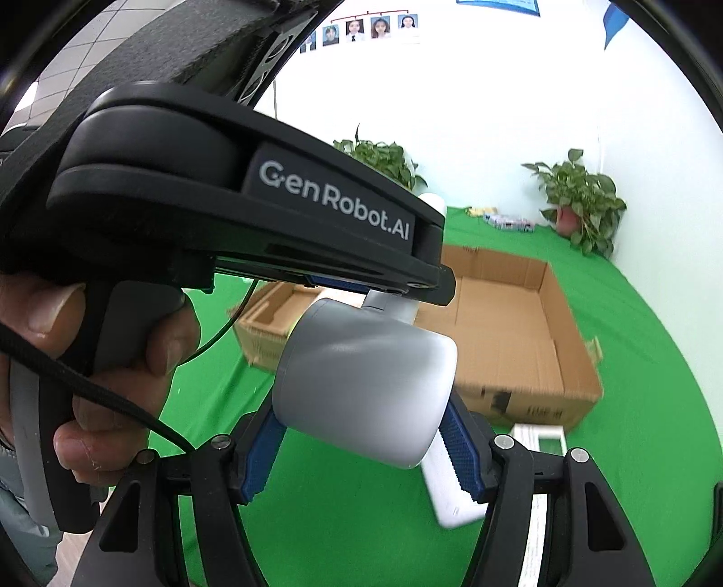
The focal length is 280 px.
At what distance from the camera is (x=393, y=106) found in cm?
99.6

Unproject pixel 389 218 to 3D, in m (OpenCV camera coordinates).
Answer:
(0.006, -0.023, 0.064)

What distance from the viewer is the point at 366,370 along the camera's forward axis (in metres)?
0.095

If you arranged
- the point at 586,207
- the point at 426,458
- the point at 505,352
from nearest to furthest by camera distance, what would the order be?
1. the point at 426,458
2. the point at 505,352
3. the point at 586,207

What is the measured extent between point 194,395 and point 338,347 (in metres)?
0.315

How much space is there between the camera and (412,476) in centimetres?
23.0

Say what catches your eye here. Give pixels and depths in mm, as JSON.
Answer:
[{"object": "white-green carton", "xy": [540, 510], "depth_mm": 150}, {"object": "box", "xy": [510, 325], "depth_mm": 409}]

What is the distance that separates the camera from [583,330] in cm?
39.9

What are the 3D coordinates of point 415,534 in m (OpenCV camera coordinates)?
(0.045, 0.190, 0.180)

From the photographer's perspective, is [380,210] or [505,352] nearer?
[380,210]

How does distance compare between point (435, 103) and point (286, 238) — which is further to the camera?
point (435, 103)

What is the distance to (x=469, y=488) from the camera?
0.067 meters

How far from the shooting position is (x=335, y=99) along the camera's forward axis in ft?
3.463

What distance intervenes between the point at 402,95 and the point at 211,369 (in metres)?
1.276

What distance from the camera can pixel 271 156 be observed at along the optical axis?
0.043 meters

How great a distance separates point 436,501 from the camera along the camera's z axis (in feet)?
0.623

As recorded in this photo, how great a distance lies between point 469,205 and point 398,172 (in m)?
0.368

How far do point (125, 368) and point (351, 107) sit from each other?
1406 millimetres
